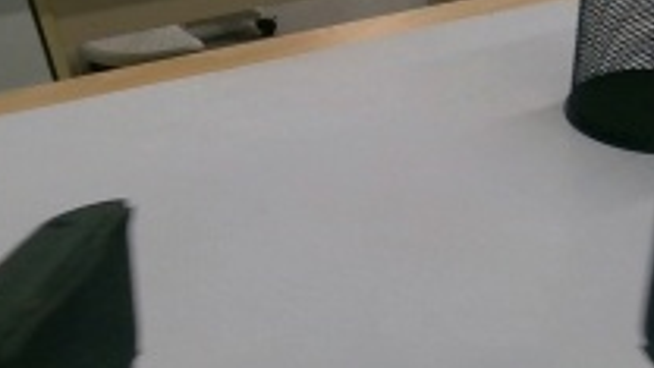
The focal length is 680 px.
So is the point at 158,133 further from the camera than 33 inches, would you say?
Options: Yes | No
No
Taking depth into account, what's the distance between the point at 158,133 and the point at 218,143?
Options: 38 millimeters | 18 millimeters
38 millimeters
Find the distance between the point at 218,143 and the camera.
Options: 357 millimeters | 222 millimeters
357 millimeters
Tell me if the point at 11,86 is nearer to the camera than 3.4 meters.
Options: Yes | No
Yes
